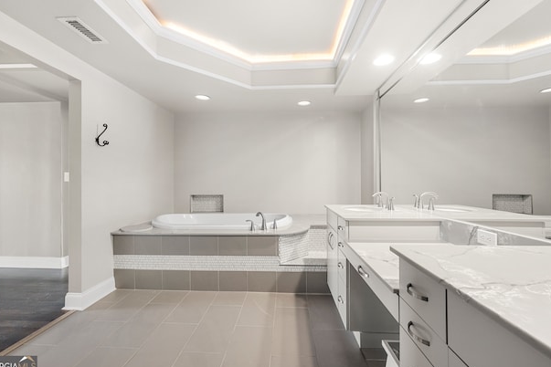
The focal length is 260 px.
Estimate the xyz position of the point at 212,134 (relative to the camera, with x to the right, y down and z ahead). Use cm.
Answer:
(-102, -79, 409)

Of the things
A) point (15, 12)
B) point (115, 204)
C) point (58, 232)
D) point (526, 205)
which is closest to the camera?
point (526, 205)

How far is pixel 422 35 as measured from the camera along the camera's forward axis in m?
1.80

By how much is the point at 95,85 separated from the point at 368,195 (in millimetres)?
3378

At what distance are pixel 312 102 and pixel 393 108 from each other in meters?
1.24

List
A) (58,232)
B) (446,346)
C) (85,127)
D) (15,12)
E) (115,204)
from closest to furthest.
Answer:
1. (446,346)
2. (15,12)
3. (85,127)
4. (115,204)
5. (58,232)

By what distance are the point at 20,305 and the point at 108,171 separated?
4.58 ft

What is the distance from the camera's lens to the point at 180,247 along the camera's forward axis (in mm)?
2657

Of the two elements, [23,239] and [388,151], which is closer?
[388,151]

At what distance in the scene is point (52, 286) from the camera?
8.98 ft

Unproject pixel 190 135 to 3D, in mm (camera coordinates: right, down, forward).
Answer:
(-1376, -777, 4112)

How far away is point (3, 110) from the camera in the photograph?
3.31 metres

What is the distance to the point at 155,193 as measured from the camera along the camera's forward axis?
3.57 metres

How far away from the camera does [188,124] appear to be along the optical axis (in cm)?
411

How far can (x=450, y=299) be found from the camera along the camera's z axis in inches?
25.0

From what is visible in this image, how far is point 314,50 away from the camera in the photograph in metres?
2.69

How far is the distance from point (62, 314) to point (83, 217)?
0.81 m

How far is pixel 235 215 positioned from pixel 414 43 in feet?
9.73

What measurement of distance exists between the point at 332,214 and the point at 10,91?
391cm

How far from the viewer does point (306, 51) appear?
2709mm

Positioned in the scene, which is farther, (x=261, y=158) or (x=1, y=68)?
(x=261, y=158)

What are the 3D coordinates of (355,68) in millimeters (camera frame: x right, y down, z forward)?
(737, -1054, 2353)

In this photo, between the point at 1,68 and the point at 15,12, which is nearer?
the point at 15,12
